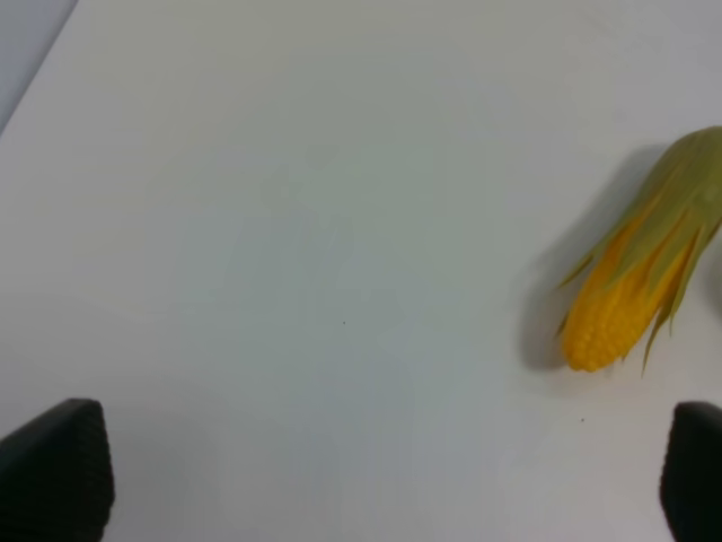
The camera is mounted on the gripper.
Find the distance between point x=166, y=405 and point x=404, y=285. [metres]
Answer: 0.149 metres
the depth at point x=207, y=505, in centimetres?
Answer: 33.7 centimetres
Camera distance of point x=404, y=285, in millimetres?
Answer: 405 millimetres
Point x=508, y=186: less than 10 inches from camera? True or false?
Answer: false
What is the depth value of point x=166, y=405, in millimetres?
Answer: 363 millimetres
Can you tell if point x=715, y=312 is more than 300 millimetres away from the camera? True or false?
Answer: true
